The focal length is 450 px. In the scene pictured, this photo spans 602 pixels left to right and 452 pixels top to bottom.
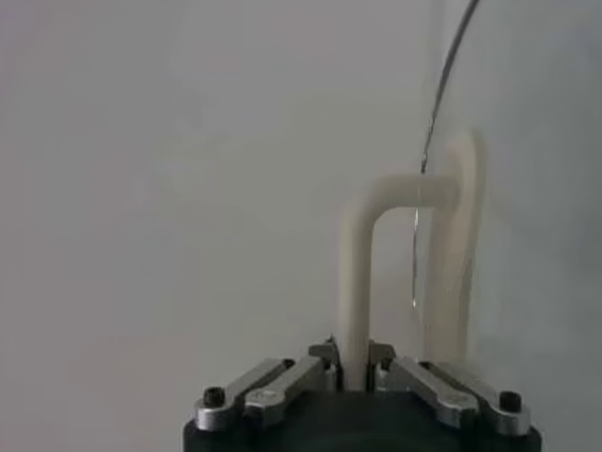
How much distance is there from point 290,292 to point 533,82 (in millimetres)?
369

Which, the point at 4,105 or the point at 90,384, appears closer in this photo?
the point at 4,105

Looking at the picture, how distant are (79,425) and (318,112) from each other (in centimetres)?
55.8

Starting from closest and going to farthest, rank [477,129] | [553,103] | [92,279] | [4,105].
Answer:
[553,103]
[477,129]
[4,105]
[92,279]

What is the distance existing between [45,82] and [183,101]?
0.461 feet

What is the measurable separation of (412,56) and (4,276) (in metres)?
0.542

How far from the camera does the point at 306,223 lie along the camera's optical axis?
0.526 meters

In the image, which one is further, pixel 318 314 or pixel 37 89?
pixel 318 314

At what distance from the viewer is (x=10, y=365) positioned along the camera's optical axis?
611 mm

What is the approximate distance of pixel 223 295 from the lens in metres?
0.569

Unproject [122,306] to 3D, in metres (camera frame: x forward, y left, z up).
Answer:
(0.582, 0.225, -0.102)

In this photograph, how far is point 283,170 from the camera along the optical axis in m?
0.503

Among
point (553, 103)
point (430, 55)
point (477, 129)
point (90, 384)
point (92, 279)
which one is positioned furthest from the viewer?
point (90, 384)

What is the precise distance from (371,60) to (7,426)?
2.249 ft

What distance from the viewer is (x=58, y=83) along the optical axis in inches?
18.93

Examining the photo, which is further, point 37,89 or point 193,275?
point 193,275

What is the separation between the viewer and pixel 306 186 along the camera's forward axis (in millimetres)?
509

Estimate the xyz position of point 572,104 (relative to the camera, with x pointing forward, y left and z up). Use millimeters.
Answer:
(240, -151, 67)

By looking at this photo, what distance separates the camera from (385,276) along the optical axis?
1.791 ft

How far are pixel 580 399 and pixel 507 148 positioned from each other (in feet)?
0.593

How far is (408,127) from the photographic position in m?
0.477

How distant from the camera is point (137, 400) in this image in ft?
2.096

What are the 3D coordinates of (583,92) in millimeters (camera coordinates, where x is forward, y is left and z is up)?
(228, -149, 71)
